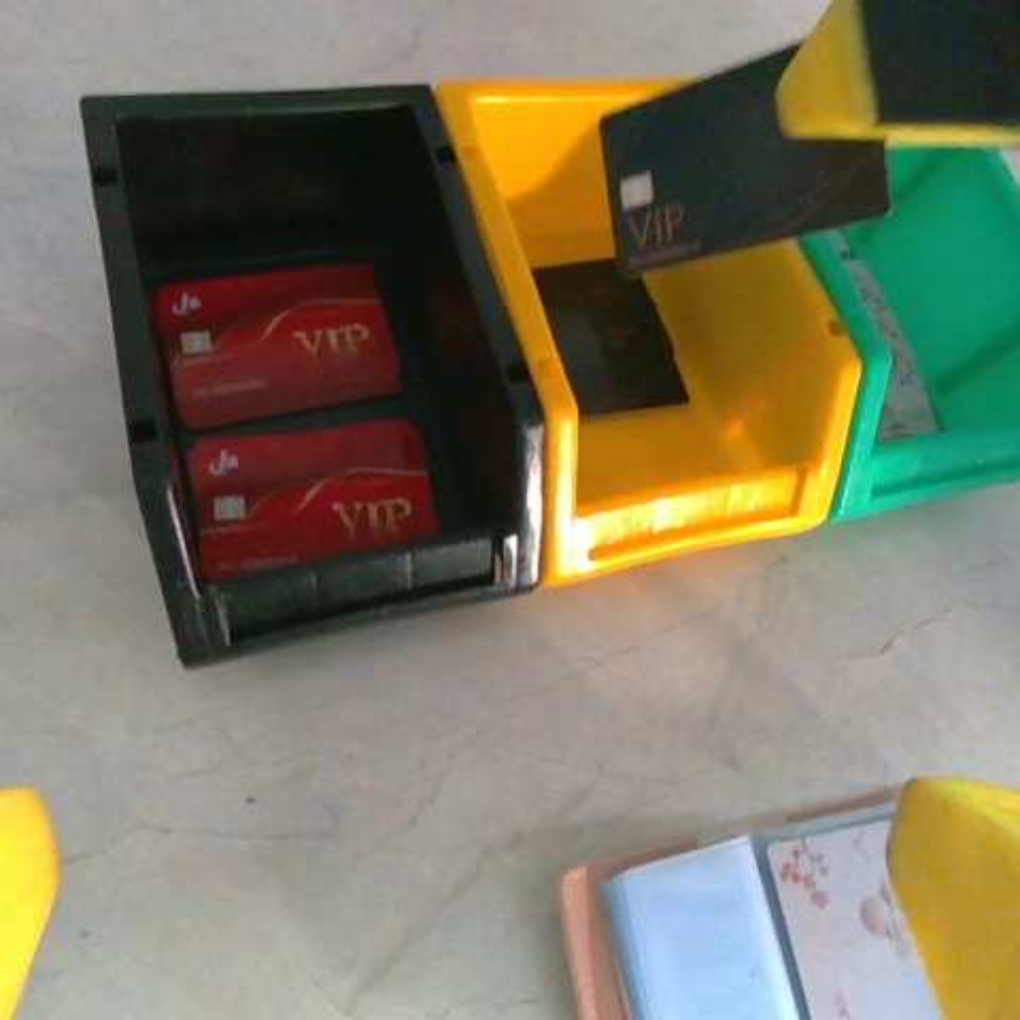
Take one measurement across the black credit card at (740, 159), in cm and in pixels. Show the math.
Actual size ≈ 5.4 cm
Edge pixels: (721, 74), (759, 244)
Size in pixels = √((759 - 721)² + (244 - 74)²) = 174 px
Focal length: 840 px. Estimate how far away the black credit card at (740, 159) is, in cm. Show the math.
Distance from the camera = focal length × actual size / size in pixels = 840 × 5.4 / 174 = 26.1 cm
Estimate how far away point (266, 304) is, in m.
0.33
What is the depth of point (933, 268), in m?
0.38
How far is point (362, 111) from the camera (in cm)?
29.0
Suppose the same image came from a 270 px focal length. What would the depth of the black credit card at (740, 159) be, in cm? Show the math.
Distance from the camera = focal length × actual size / size in pixels = 270 × 5.4 / 174 = 8.4 cm
